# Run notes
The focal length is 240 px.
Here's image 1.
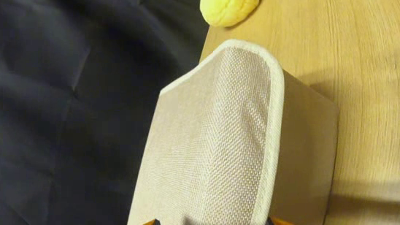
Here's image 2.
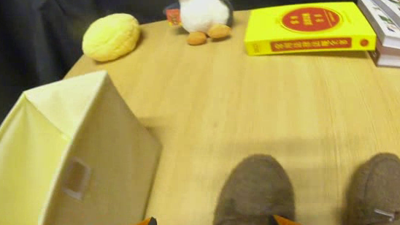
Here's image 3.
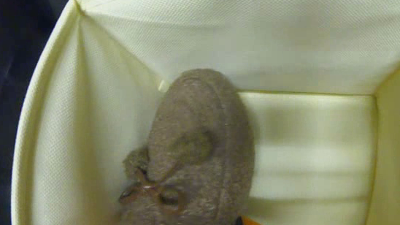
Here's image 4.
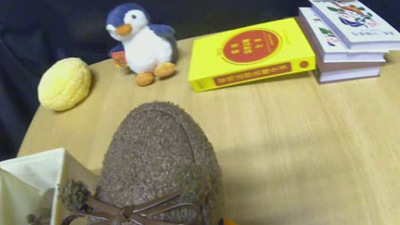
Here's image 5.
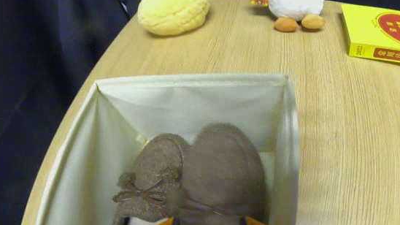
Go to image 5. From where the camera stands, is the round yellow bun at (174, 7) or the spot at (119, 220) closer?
the spot at (119, 220)

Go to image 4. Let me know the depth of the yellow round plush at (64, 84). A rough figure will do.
roughly 557 mm

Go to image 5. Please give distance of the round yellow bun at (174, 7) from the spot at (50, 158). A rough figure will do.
roughly 424 mm

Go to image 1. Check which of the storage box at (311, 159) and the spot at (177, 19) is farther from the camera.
the spot at (177, 19)

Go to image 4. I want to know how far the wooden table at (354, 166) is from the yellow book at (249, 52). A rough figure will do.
roughly 334 mm

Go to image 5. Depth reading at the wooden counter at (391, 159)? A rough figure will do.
roughly 264 mm

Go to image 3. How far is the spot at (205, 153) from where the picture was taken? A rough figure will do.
roughly 128 mm

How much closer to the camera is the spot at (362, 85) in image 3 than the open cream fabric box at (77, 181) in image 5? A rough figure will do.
32 mm

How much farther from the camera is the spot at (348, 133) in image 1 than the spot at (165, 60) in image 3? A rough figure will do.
93 mm

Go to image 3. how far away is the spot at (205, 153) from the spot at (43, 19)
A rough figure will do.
roughly 775 mm

